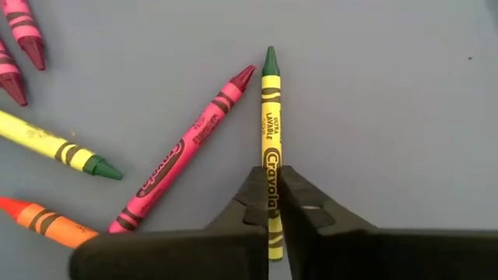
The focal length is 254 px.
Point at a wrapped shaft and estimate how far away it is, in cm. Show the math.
Location: (271, 168)
Endpoints: (270, 47), (273, 260)
Span in pixels = sqrt((273 - 270)**2 + (260 - 47)**2) = 213 px
Actual span ~ 9.1 cm
Distance = focal length * actual span / span in pixels = 254 * 9.1 / 213 = 10.9 cm
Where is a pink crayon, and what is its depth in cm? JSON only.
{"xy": [183, 156], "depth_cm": 10.3}
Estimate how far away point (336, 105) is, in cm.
11.8
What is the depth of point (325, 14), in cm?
12.1
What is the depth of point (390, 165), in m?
0.119
